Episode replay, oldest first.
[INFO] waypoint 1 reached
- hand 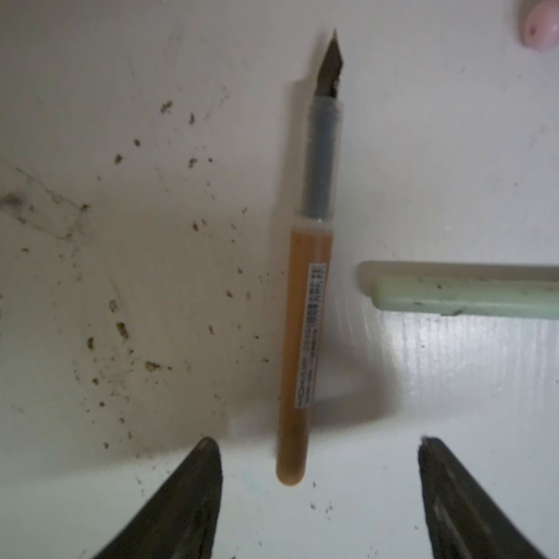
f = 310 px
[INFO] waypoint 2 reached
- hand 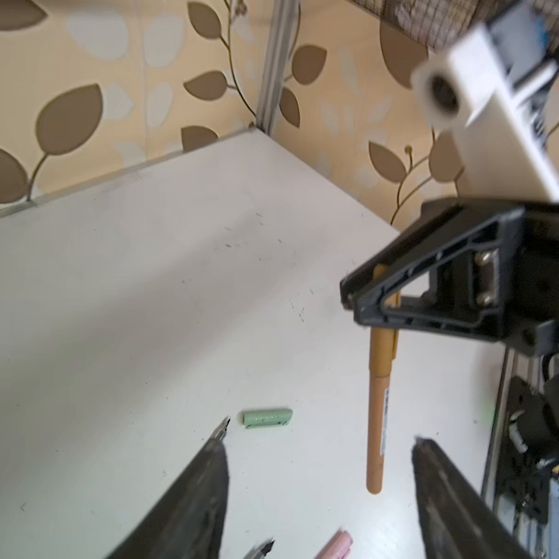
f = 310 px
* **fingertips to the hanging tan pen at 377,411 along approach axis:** 67 mm
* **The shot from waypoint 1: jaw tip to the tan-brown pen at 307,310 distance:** 43 mm
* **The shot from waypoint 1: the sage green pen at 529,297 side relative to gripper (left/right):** Right
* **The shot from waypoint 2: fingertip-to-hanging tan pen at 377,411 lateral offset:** Right by 33 mm
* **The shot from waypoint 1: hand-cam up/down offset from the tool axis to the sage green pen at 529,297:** Up by 41 mm
